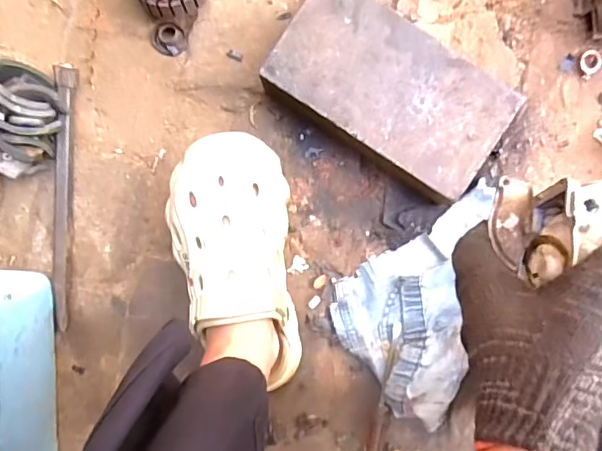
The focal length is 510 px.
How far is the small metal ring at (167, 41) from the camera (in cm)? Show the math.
Edge pixels: (151, 40), (186, 40)
Physical size ≈ 3.7 cm
Size in pixels = 186 - 151 = 35 px
Distance = focal length × physical size / size in pixels = 510 × 3.7 / 35 = 53.9 cm
